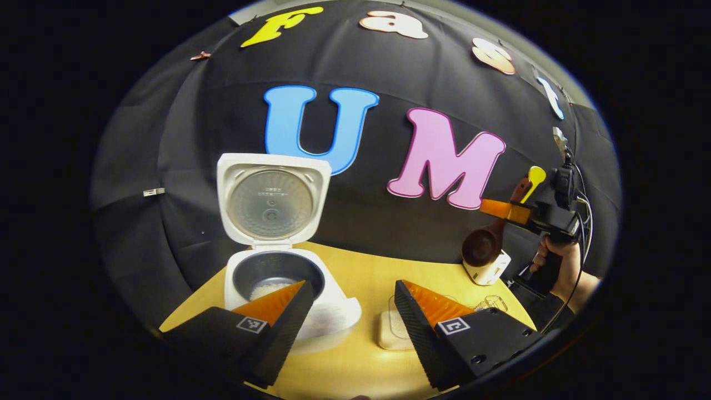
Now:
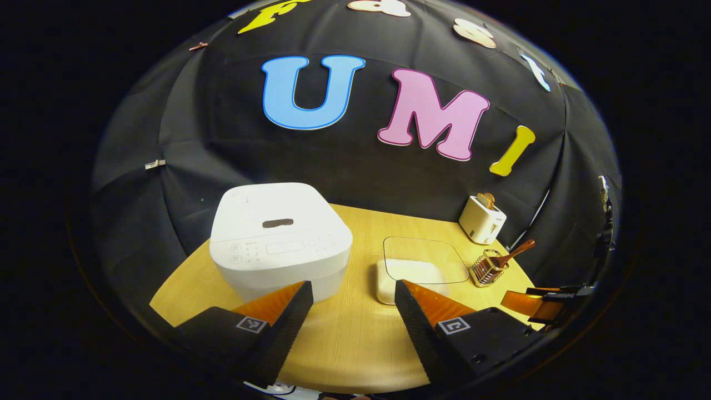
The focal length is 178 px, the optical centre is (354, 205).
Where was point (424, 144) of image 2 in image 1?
[435, 196]
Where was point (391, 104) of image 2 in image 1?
[404, 152]
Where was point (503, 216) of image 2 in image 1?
[507, 259]
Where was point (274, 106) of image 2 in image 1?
[278, 147]
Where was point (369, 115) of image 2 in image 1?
[379, 161]
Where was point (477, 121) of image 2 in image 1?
[491, 167]
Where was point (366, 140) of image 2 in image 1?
[375, 191]
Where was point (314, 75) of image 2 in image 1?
[321, 112]
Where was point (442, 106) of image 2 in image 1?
[457, 153]
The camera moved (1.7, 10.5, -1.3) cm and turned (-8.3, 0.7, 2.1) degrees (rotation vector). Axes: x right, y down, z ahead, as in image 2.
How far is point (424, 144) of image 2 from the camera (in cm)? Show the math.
Match in image 1: (435, 196)
Lens distortion: too large to triangulate
Estimated depth: about 53.3 cm
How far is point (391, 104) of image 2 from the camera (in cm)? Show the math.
Match in image 1: (404, 152)
Lens distortion: too large to triangulate
Estimated depth: about 45.4 cm
